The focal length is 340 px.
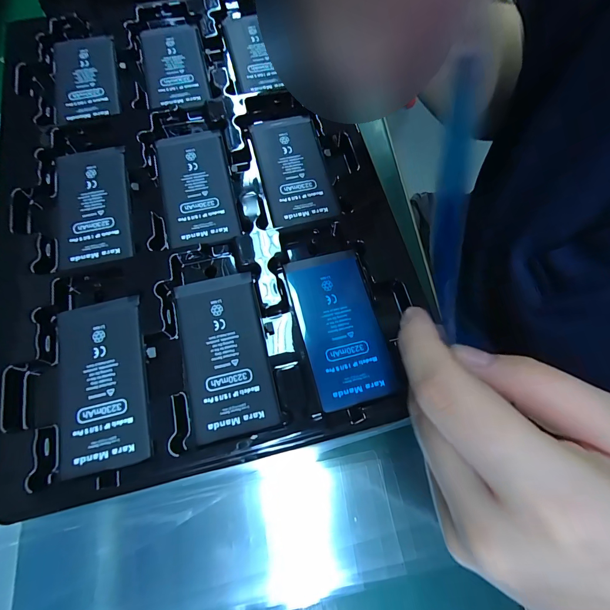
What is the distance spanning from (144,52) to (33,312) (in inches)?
8.66

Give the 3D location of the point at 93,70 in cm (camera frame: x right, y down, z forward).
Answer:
(-15.2, -16.9, 24.3)

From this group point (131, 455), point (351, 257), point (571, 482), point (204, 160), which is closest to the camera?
point (571, 482)

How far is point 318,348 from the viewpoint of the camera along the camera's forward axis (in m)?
0.180

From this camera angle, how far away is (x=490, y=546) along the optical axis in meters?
0.097

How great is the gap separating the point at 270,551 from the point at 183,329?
5.83 inches

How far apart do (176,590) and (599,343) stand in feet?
0.913

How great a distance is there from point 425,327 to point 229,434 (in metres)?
0.105

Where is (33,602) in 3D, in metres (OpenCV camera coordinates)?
(-0.159, 0.174, 0.198)

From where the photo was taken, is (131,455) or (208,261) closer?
(131,455)

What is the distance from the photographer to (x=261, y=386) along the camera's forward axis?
0.172 m

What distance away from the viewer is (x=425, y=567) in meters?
0.207

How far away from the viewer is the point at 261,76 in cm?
24.6

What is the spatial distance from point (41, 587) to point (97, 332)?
161 mm

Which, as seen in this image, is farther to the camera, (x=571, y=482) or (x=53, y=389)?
(x=53, y=389)

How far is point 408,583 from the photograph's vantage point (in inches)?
8.03

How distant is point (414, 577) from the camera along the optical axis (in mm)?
206

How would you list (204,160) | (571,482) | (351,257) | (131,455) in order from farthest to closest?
(204,160)
(351,257)
(131,455)
(571,482)

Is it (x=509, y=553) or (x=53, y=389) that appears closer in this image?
(x=509, y=553)

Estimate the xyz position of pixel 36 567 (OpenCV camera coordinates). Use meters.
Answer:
(-0.162, 0.158, 0.203)

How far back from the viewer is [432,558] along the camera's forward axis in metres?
0.209

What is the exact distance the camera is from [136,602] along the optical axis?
0.197 metres

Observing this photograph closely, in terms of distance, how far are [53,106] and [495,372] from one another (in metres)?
0.315
